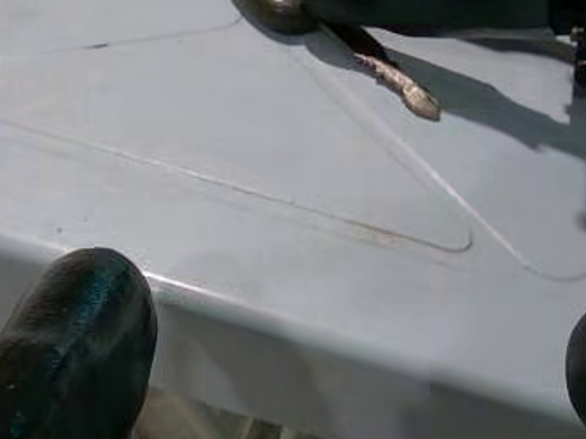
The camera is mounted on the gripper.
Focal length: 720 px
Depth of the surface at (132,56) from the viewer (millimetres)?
189 mm

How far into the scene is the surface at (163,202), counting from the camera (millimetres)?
156 mm

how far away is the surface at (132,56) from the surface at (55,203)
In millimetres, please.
54 mm

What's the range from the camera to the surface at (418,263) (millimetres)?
151 mm

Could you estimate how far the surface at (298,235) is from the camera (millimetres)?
153 mm

